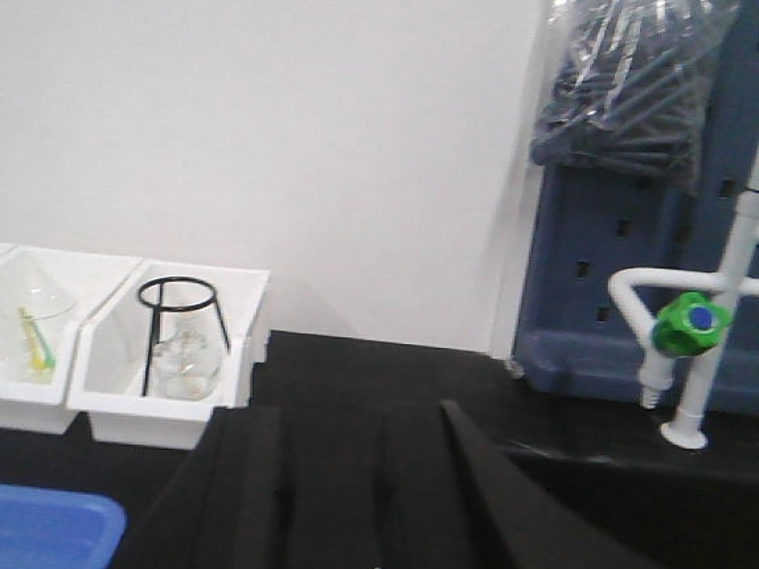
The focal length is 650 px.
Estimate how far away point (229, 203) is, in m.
0.83
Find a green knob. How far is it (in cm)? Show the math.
Position in the image: (689, 326)
Opposite edges: (671, 355), (708, 299)
Size in the image = sqrt((708 - 671)^2 + (355 - 299)^2) = 67 px
True size ≈ 4.9 cm
Distance = focal length * true size / size in the image = 650 * 4.9 / 67 = 47.5 cm
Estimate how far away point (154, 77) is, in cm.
77.4
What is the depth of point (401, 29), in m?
0.73
